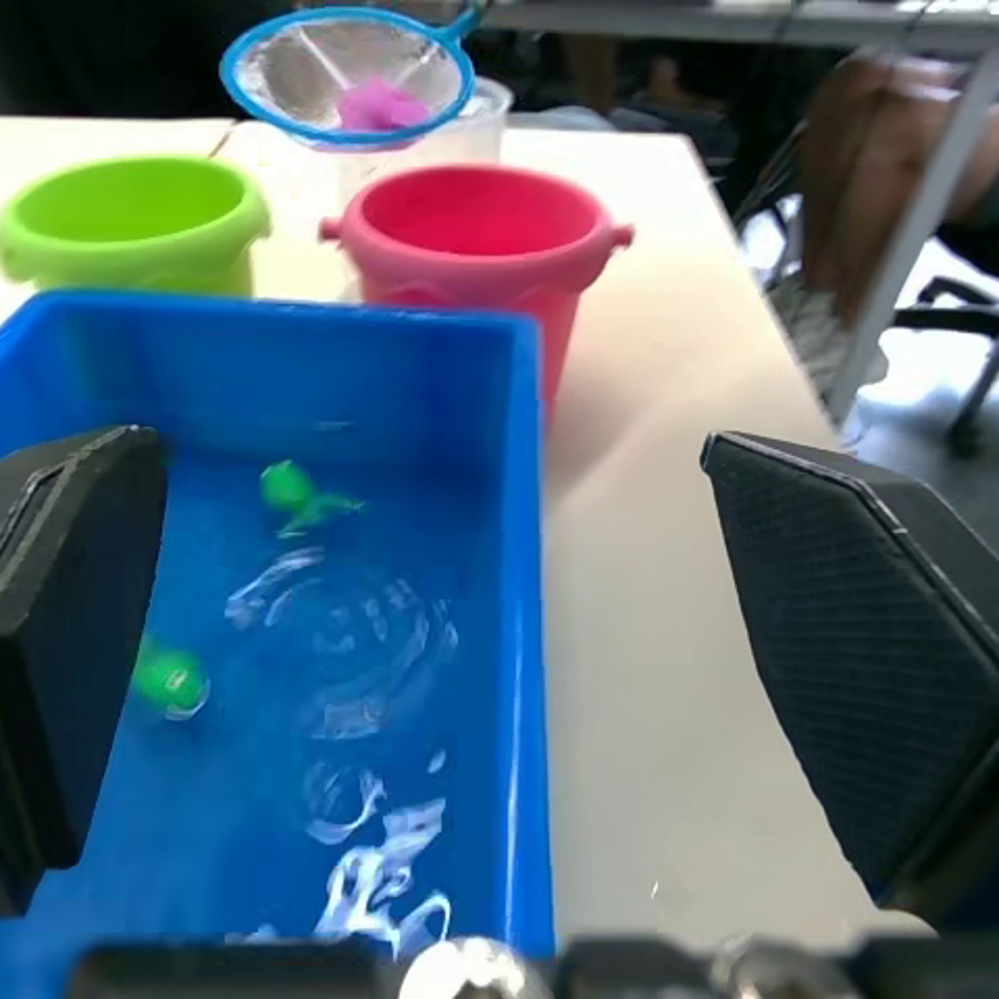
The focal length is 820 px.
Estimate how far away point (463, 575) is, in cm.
28.3
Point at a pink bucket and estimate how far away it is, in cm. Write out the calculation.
Position in the image: (471, 238)
Edge pixels: (373, 184), (576, 307)
Size in the image = sqrt((576 - 373)^2 + (307 - 184)^2) = 237 px
Real size: about 9.9 cm
Depth = focal length * real size / size in the image = 820 * 9.9 / 237 = 34.3 cm
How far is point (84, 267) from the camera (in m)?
0.313
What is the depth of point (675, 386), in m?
0.403
